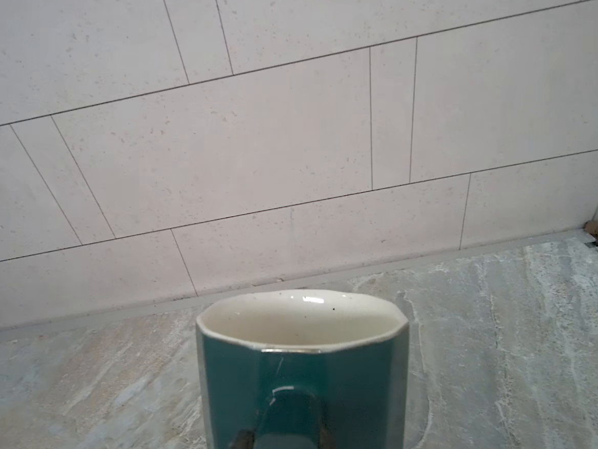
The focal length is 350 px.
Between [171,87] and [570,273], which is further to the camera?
[570,273]

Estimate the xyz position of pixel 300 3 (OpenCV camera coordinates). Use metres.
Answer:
(0.000, -0.154, 0.274)

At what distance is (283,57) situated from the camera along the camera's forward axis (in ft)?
0.95

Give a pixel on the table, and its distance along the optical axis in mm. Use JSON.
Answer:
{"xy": [558, 375], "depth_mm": 254}

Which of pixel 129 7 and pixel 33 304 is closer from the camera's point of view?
pixel 129 7

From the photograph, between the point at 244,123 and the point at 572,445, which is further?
the point at 244,123

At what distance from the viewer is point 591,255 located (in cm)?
34.3

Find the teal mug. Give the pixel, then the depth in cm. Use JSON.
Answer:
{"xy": [301, 364], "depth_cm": 10.2}

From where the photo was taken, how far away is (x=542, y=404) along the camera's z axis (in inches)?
9.40

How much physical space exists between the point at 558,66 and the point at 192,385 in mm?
404

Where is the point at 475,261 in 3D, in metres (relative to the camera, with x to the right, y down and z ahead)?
(0.179, 0.037, 0.358)

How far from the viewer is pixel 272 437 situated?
8.0 cm

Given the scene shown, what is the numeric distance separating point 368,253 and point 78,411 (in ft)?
1.04

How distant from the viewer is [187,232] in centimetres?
36.5

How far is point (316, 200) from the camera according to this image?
0.36m

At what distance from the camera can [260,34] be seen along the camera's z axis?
28.1 cm

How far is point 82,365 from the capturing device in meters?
0.32

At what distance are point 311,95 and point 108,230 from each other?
0.24m

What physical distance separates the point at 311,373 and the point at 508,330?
25.7 centimetres
